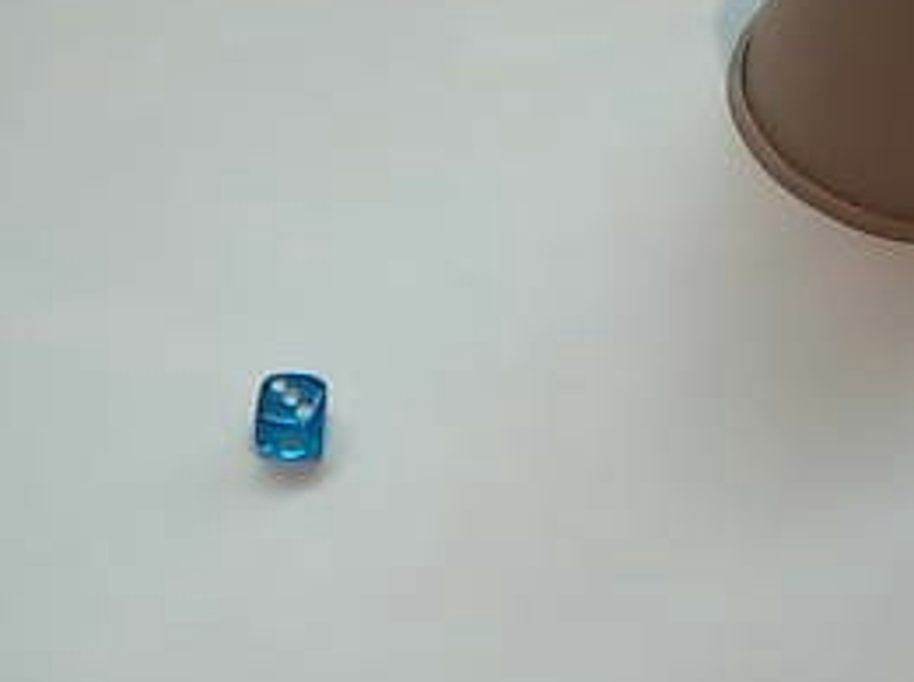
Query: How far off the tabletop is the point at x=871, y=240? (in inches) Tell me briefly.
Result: It's 0.0 inches up.
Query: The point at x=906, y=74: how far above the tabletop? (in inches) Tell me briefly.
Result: Its height is 1.3 inches.
